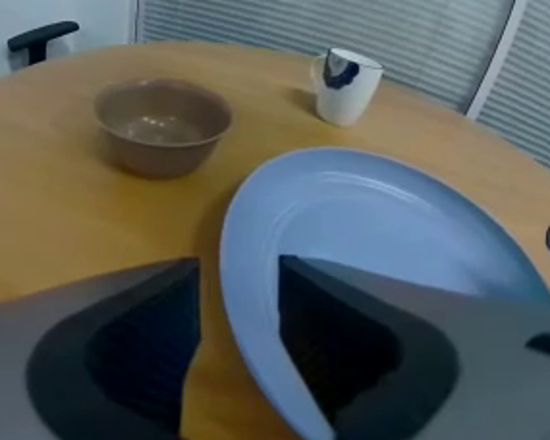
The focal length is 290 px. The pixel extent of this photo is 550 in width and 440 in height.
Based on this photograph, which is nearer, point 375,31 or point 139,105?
point 139,105

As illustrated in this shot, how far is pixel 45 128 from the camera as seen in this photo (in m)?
0.211

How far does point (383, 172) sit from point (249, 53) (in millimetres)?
440

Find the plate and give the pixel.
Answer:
[394, 226]

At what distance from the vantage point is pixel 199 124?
0.250 m

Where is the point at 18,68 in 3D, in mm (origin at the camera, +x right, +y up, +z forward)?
(-815, 420, 621)

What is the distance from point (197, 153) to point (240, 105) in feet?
0.582

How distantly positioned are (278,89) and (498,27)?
64.5 centimetres

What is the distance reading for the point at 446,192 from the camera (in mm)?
260

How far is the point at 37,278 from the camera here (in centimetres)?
14.1

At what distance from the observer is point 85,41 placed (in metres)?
0.776

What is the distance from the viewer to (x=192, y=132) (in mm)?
254

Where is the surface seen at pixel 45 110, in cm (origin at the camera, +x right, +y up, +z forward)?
(-23.1, 9.5, 22.4)

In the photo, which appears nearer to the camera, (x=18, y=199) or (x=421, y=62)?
(x=18, y=199)

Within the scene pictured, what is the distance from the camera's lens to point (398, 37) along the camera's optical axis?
0.628m

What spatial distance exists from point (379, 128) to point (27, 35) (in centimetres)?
98.1

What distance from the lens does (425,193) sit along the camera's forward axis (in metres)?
0.267

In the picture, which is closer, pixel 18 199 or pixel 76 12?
pixel 18 199
